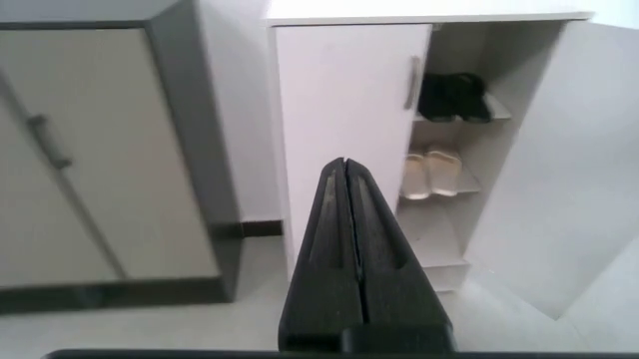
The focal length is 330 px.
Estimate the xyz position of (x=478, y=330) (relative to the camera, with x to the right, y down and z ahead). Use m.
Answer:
(0.416, 0.382, 0.842)

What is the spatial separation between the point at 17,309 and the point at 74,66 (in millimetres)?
757

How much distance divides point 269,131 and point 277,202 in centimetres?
24.5

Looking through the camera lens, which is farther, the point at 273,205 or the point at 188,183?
the point at 273,205

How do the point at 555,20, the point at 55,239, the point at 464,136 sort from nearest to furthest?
the point at 555,20 < the point at 55,239 < the point at 464,136

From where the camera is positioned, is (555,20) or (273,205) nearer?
(555,20)

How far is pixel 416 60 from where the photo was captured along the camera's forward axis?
1.623 ft

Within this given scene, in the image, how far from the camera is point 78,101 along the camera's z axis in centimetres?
50.4

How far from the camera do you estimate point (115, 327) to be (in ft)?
2.743

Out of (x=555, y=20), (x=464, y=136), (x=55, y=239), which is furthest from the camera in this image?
(x=464, y=136)

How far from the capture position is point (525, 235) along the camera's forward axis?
0.673 meters

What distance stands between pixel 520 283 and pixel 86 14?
951mm

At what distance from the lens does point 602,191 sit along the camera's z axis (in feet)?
1.753

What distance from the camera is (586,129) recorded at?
0.521 meters

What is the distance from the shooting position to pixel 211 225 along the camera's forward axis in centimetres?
72.2

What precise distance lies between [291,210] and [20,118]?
1.562 ft

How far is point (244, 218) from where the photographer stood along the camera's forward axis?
3.399ft

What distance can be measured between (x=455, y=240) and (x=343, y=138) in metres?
0.505

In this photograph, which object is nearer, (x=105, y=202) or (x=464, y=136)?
(x=105, y=202)

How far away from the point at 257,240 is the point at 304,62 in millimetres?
686

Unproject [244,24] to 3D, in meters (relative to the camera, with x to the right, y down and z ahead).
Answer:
(-0.158, -0.338, 0.687)

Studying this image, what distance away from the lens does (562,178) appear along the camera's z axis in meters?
0.575

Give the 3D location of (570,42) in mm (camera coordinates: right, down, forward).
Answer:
(392, -221, 503)
